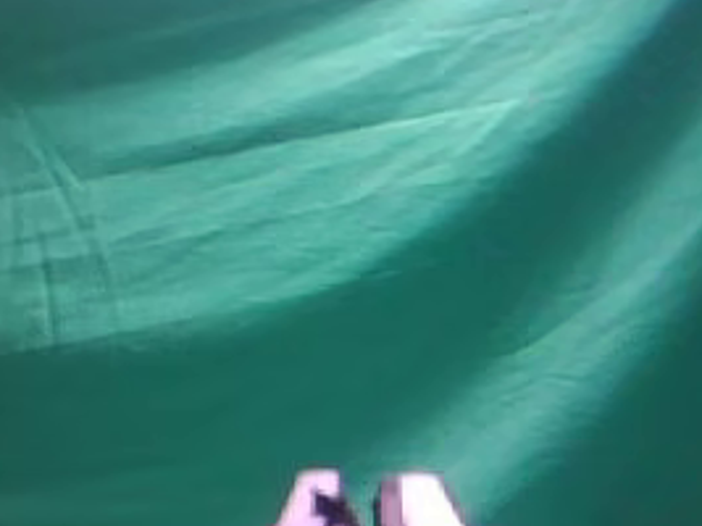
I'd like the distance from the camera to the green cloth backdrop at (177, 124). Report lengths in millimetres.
approximately 594 millimetres
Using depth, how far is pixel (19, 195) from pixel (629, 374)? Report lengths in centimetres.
approximately 29.6 centimetres
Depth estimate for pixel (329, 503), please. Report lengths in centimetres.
approximately 10.9 centimetres
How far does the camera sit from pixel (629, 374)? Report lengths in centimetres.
approximately 60.0 centimetres
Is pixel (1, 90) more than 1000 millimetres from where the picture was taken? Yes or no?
no
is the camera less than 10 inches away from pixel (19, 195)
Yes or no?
no
